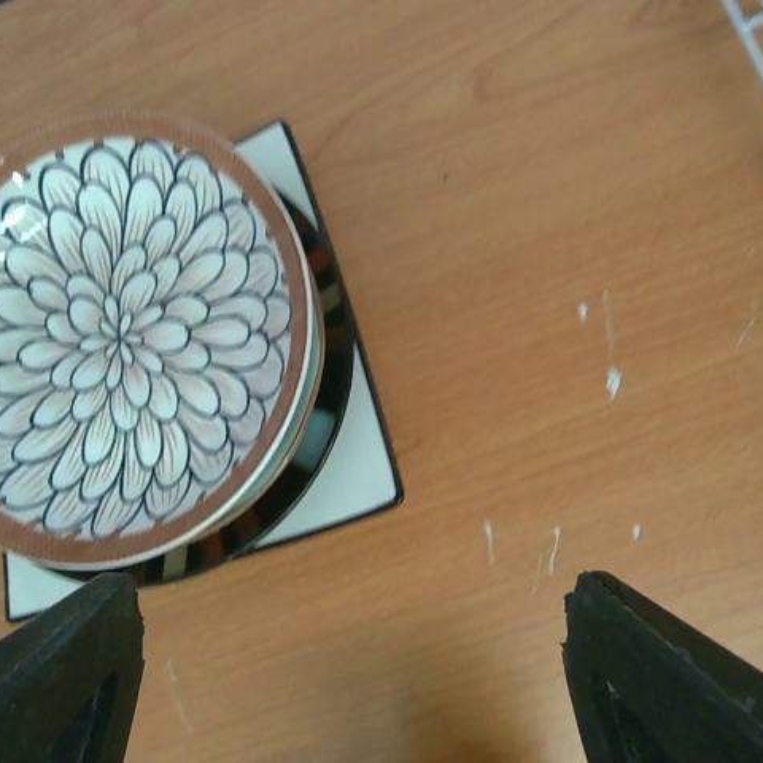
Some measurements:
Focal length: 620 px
For alignment with the flower-patterned round plate at (112, 348), would you move the gripper left or right?
left
What forward distance along the approach axis separates the fingertips from the flower-patterned round plate at (112, 348)? Give it in cm. Leave out the unit.
20.6
